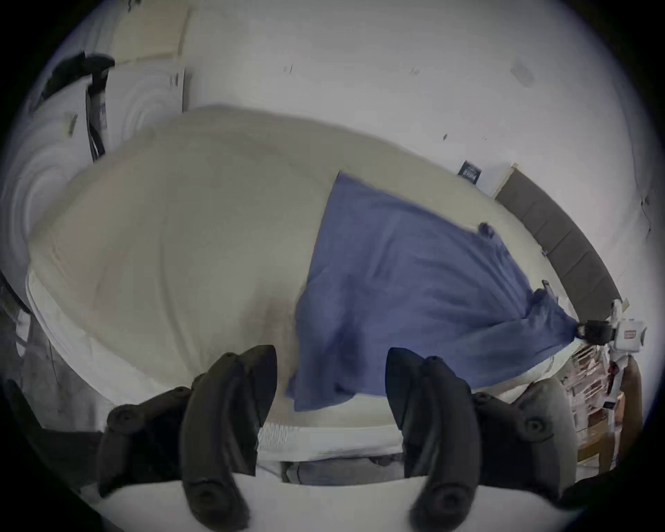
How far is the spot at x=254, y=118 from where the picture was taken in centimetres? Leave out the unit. 63.4
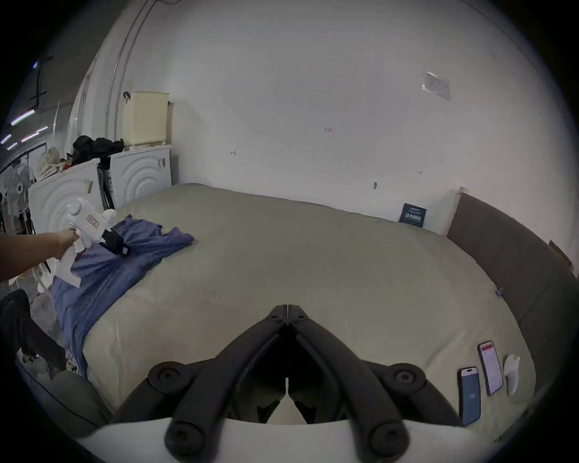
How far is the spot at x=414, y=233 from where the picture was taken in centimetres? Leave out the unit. 78.7
